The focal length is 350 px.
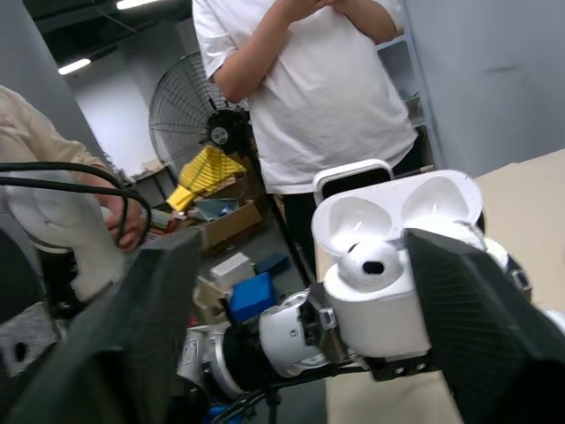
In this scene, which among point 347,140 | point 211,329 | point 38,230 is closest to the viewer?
point 38,230

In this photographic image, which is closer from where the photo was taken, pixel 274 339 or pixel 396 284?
pixel 396 284

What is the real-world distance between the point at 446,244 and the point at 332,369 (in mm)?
252

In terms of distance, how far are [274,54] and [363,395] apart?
763mm

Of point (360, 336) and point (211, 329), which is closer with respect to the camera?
point (360, 336)

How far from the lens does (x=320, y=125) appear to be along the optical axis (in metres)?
0.90

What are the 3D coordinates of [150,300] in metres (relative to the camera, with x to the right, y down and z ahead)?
(-0.023, 0.017, 0.064)

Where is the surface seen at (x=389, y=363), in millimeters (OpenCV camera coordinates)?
(61, 84, 189)

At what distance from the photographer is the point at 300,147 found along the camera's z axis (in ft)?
3.07

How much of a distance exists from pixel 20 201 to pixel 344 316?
211mm

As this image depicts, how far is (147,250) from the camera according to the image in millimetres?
77

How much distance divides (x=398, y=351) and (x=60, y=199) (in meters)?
0.23

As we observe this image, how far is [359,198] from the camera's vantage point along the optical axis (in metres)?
0.13

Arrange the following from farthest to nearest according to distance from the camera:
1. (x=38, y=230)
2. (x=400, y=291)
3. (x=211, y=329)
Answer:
1. (x=211, y=329)
2. (x=38, y=230)
3. (x=400, y=291)

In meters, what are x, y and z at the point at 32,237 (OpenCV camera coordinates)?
(-0.157, 0.018, 0.221)

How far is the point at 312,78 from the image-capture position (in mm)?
866

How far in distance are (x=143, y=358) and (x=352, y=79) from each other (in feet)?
3.00

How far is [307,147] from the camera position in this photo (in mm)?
934

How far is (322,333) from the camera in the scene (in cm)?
17.8

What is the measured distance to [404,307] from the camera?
0.12 m

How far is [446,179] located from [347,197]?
0.03 metres

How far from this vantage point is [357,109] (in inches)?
35.18
